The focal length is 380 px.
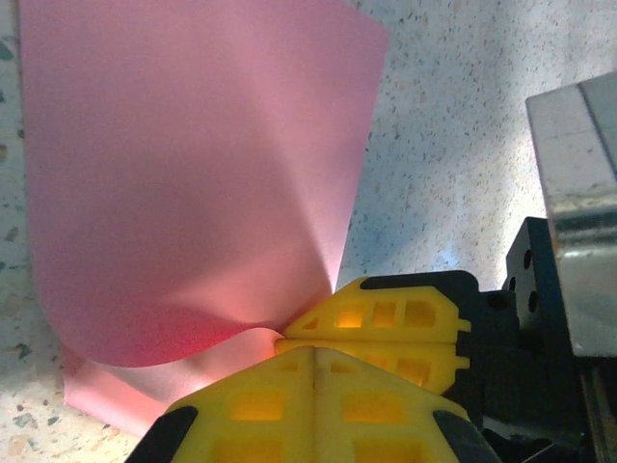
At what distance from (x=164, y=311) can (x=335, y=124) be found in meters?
0.08

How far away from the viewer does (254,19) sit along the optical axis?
0.319ft

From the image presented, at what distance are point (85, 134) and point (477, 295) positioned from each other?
0.372 feet

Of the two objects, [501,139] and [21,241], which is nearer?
[21,241]

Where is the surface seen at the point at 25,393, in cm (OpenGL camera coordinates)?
(-6.4, -3.7, -8.4)

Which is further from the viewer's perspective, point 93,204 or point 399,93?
point 399,93

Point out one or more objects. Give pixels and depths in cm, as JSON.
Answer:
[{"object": "sheet", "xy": [193, 174], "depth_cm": 9.8}]

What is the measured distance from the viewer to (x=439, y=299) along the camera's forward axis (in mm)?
118

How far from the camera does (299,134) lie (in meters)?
0.12

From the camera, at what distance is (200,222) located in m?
0.10

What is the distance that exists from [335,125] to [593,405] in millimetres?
106

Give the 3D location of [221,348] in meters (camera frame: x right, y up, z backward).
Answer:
(-0.028, -0.037, -0.119)

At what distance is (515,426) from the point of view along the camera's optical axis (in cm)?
8.9

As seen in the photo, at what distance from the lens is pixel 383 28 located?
13.2 centimetres

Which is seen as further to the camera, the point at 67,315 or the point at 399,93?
the point at 399,93

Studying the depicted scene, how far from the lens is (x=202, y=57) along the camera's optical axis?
0.09 m

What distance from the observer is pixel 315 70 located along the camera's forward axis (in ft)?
0.38

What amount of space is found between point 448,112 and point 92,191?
0.519ft
